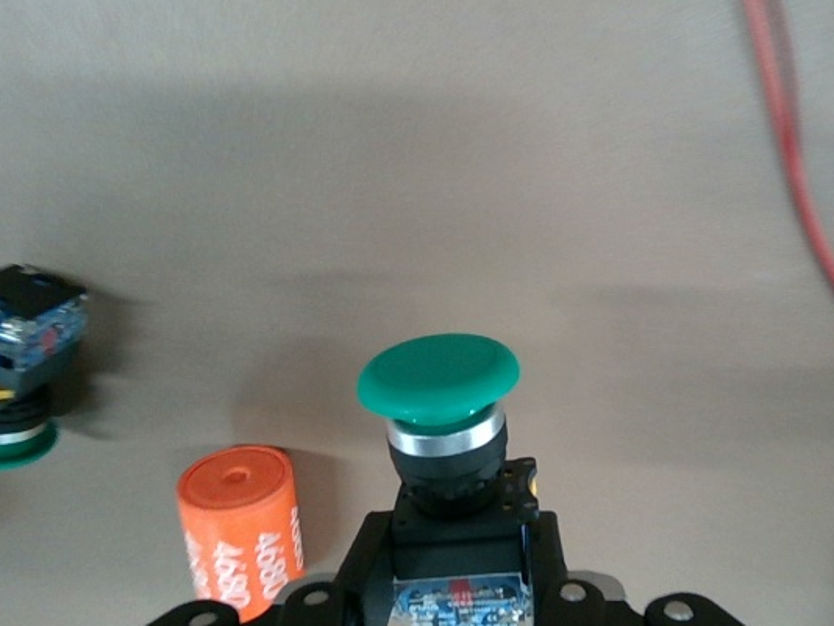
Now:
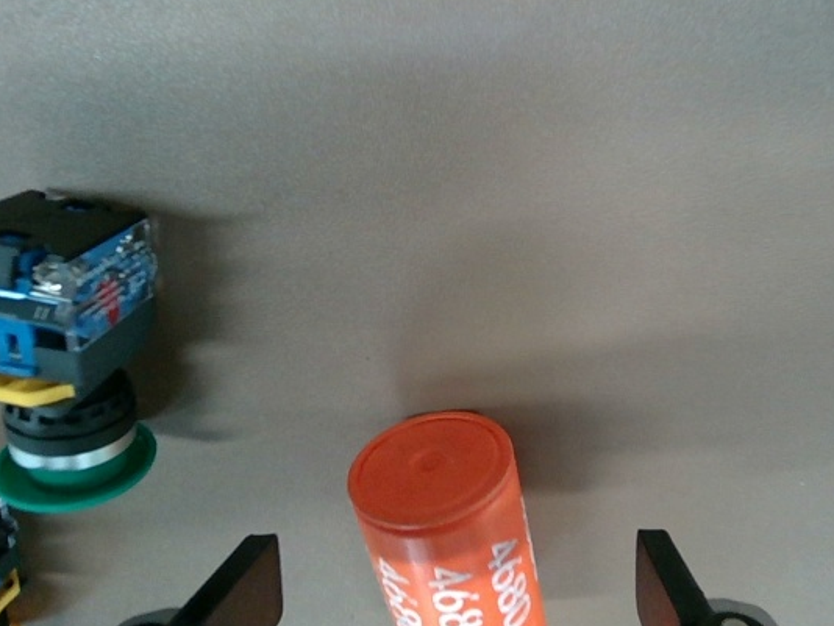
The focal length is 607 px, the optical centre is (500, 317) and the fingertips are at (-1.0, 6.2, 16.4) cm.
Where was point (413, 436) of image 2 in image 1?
[230, 459]
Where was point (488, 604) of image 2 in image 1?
[251, 573]
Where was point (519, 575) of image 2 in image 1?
[279, 559]
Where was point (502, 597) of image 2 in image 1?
[263, 571]
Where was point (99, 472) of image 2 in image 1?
[14, 447]
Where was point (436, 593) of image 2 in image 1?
[217, 561]
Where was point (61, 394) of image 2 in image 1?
[4, 395]
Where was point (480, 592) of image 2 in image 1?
[246, 564]
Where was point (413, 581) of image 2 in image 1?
[206, 551]
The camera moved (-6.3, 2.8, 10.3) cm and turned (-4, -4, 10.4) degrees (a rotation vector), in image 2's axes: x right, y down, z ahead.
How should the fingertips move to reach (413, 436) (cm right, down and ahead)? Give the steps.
Same point in image 1: (230, 459)
Lens distortion: small
With the camera's turn undone = (230, 459) rotated by (4, 4, -10.4) degrees = (308, 453)
Shift in x = 308 - 413 = -105 px
Pixels from centre = 308 - 500 = -192 px
Depth = (focal length × move right - pixels from centre × move ahead) / shift = (607 × (-6.3) - (-192) × 10.3) / (-105) = (-3824.1 - (-1977.6)) / (-105) = -1846.5 / (-105) = 17.6 cm
Right of the camera = (x - centre x) × depth / focal length = (413 - 500) × 17.6 / 607 = -2.5 cm
Down from the camera = (y - centre y) × depth / focal length = (436 - 317) × 17.6 / 607 = 3.5 cm
Offset = (right, down, depth) - fingertips = (-2.5, 3.5, 17.6) - (-1.0, 6.2, 16.4) = (-1.5, -2.7, 1.2) cm
Would the fingertips close on that exact spot? no
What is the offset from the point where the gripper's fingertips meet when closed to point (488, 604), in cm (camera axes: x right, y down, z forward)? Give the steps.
Same point in image 1: (251, 573)
Lens distortion: small
With the camera's turn undone = (251, 573) rotated by (4, 4, -10.4) degrees = (349, 554)
Shift in x = 349 - 488 = -139 px
Pixels from centre = 349 - 500 = -151 px
Depth = (focal length × move right - pixels from centre × move ahead) / shift = (607 × (-6.3) - (-151) × 10.3) / (-139) = (-3824.1 - (-1555.3)) / (-139) = -2268.8 / (-139) = 16.3 cm
Right of the camera = (x - centre x) × depth / focal length = (488 - 500) × 16.3 / 607 = -0.3 cm
Down from the camera = (y - centre y) × depth / focal length = (604 - 317) × 16.3 / 607 = 7.7 cm
Offset = (right, down, depth) - fingertips = (-0.3, 7.7, 16.3) - (-1.0, 6.2, 16.4) = (0.7, 1.5, -0.1) cm
Would the fingertips close on that exact spot? maybe
